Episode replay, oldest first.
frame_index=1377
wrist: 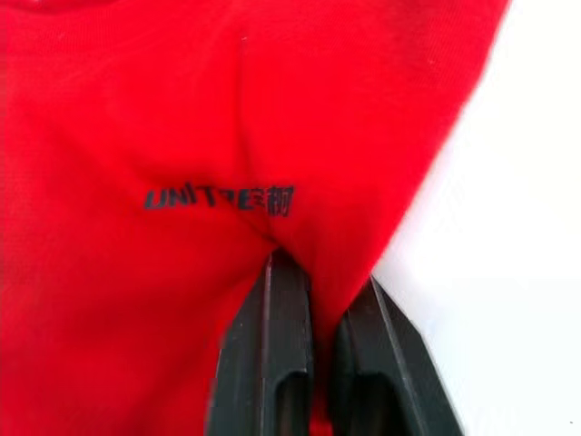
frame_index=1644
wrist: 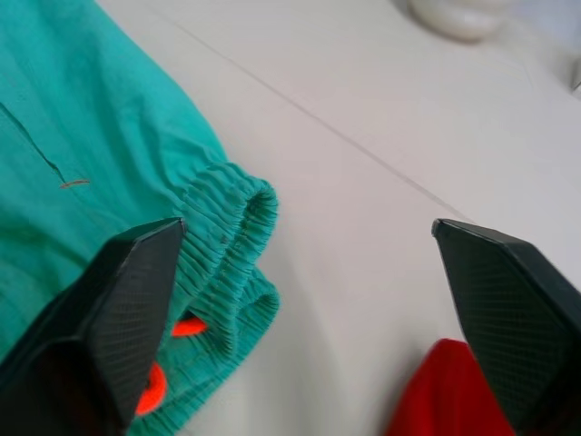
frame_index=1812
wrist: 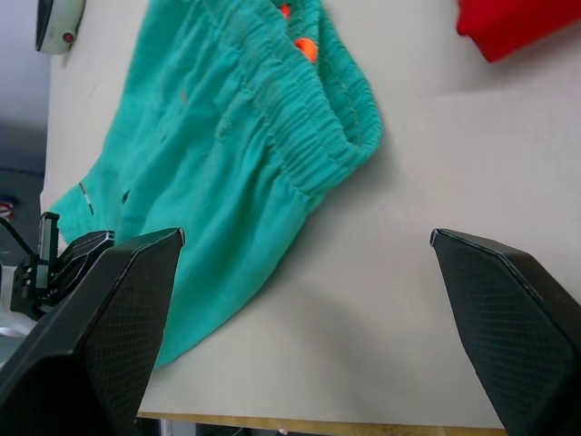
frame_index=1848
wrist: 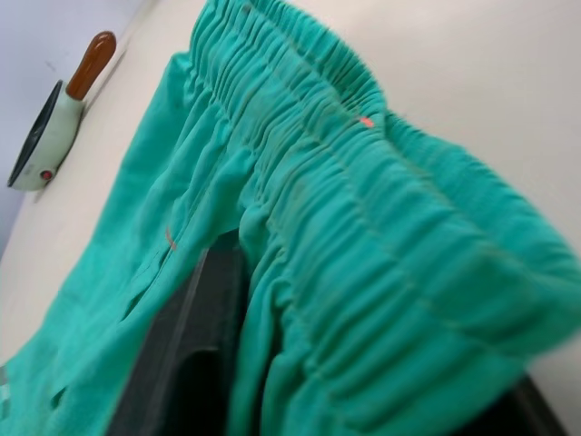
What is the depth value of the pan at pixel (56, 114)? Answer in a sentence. In camera coordinates, the pan at pixel (56, 114) has a depth of 53.3 cm.
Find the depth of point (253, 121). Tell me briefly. Point (253, 121) has a depth from the camera of 9.2 cm.
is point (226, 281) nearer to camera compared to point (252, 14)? yes
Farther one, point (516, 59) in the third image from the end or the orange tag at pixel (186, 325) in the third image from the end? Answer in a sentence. Of point (516, 59) in the third image from the end and the orange tag at pixel (186, 325) in the third image from the end, the one sitting further away is point (516, 59) in the third image from the end.
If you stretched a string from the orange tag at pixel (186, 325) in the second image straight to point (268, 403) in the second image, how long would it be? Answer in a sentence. A straight line from the orange tag at pixel (186, 325) in the second image to point (268, 403) in the second image would be 4.3 cm long.
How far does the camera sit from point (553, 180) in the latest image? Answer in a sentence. Measured from the camera, point (553, 180) in the latest image is 7.3 cm away.
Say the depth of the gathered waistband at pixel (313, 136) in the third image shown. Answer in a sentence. The camera sees the gathered waistband at pixel (313, 136) in the third image shown at a depth of 12.8 cm.
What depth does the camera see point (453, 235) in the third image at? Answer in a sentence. Relative to the camera, point (453, 235) in the third image sits at a depth of 9.4 cm.
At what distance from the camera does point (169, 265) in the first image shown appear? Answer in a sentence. The depth at point (169, 265) in the first image shown is 8.9 cm.
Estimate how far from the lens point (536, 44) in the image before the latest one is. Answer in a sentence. The distance from the camera to point (536, 44) in the image before the latest one is 9.1 cm.
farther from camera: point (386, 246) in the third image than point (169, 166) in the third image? no
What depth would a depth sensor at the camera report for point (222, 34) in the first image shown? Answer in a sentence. Looking through the camera, point (222, 34) in the first image shown is about 8.7 cm away.
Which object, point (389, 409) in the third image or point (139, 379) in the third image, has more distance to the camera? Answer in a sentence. Of point (389, 409) in the third image and point (139, 379) in the third image, the one sitting further away is point (389, 409) in the third image.
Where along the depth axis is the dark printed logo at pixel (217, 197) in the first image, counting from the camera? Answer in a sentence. The dark printed logo at pixel (217, 197) in the first image is at a depth of 8.8 cm.
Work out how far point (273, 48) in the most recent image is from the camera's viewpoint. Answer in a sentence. The estimated depth of point (273, 48) in the most recent image from the camera is 9.5 cm.
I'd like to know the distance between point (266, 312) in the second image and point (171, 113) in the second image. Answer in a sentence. The distance from point (266, 312) in the second image to point (171, 113) in the second image is 9.3 cm.
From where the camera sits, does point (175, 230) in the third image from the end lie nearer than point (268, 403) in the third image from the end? yes
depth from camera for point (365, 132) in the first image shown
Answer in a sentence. From where the picture was taken, point (365, 132) in the first image shown is about 6.9 cm away.
